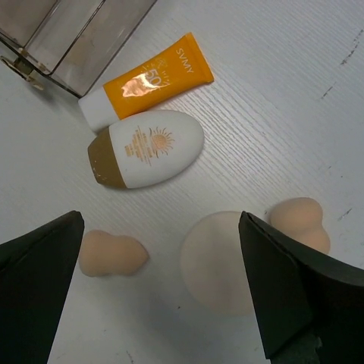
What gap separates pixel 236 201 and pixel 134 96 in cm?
12.6

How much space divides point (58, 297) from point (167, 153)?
15.0 cm

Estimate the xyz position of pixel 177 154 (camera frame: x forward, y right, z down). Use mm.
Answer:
(246, -4, -23)

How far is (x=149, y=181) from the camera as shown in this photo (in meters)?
0.251

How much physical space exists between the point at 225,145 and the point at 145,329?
0.595 ft

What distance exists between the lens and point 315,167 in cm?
25.4

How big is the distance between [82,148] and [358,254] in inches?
10.23

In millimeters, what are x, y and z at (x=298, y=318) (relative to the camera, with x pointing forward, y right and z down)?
(83, 33, 38)

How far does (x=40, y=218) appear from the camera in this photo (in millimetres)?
279

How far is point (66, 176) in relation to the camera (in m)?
0.277

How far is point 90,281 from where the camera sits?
10.74 inches

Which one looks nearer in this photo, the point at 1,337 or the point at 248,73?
the point at 1,337

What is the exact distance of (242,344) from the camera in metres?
0.258

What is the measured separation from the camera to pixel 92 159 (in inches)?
9.93

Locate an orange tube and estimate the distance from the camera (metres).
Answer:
(146, 84), 0.253 metres

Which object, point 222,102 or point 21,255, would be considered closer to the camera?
point 21,255

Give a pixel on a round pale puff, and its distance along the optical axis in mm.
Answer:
[222, 261], 261 mm

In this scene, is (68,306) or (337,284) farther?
(68,306)

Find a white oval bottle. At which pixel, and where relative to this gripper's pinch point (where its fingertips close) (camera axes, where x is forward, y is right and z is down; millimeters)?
(150, 148), offset (96, -15, -47)

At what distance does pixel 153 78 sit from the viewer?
0.253 m
